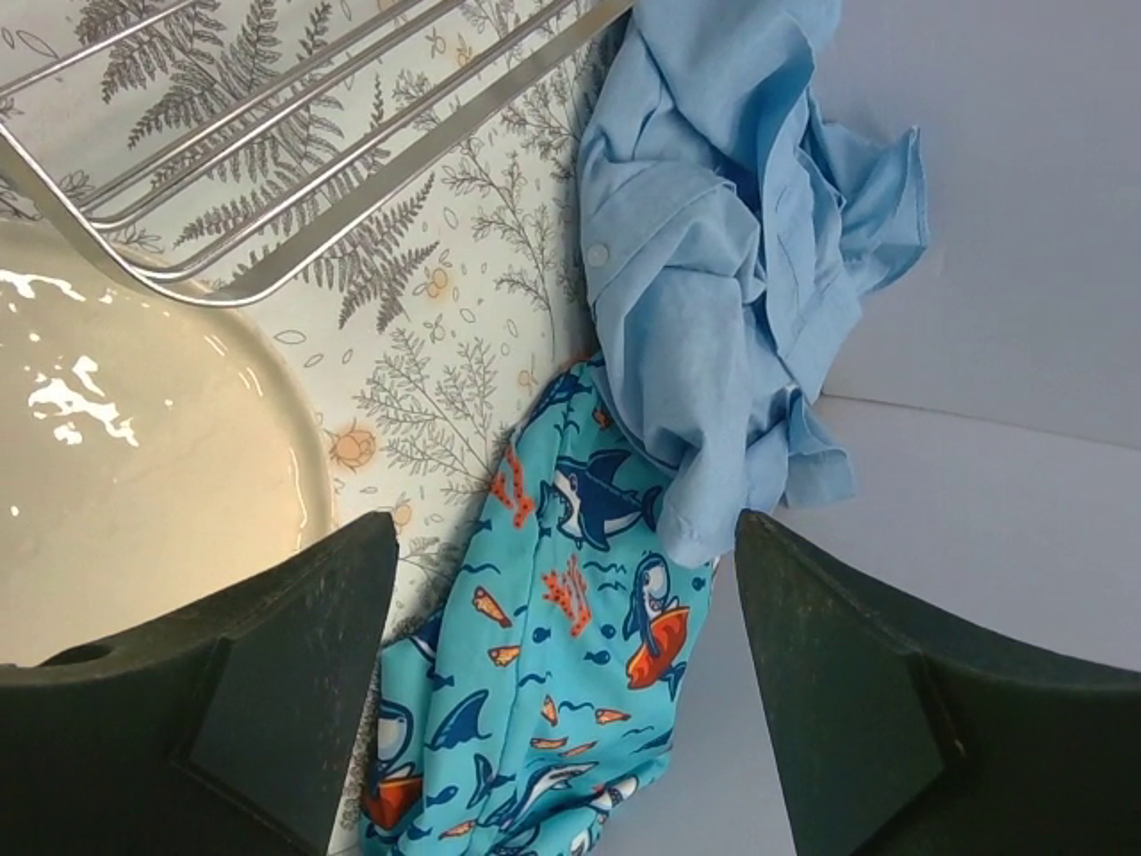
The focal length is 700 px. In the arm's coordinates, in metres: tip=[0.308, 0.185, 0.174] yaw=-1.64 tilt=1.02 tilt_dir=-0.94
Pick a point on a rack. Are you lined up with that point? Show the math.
Rack: at (90, 218)
Where the gripper would land if lowered straight down: (222, 411)
Error right in the picture ≈ -0.030 m
Error up in the picture ≈ 0.064 m
Picture right, in the arm's axes = (cos(yaw), sin(yaw)) = (cos(-1.64), sin(-1.64)) = (-0.069, -0.998)
Picture up, in the arm's axes = (-sin(yaw), cos(yaw)) = (0.998, -0.069)
Move = error right × picture right + error up × picture up = -0.030 × (-0.069, -0.998) + 0.064 × (0.998, -0.069) = (0.066, 0.026) m
New position = tip + move = (0.308, 0.185) + (0.066, 0.026) = (0.374, 0.211) m
Length of the move = √(0.066² + 0.026²) = 0.071 m
Lined up (within 0.02 m)? 0.071 ≥ 0.02, so no
